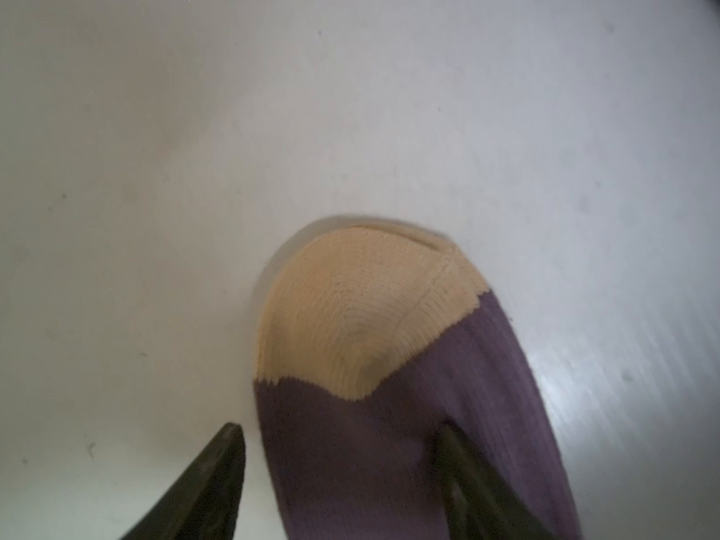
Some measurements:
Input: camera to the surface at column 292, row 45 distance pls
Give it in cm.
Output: 9.2 cm
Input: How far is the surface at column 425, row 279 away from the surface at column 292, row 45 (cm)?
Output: 7.9 cm
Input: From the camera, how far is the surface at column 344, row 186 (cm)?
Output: 9.4 cm
